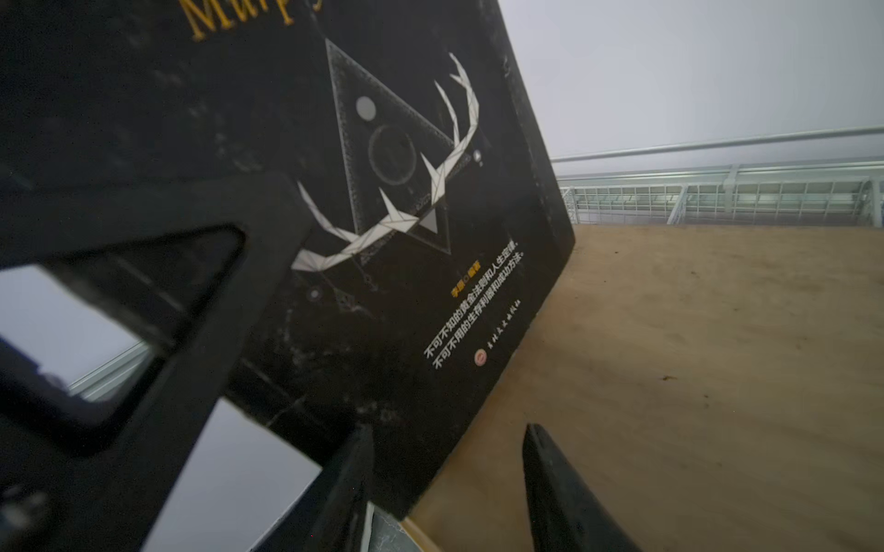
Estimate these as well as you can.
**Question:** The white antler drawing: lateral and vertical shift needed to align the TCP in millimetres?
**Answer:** left 14 mm / up 56 mm

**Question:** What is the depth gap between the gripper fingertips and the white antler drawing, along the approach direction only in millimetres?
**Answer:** approximately 31 mm

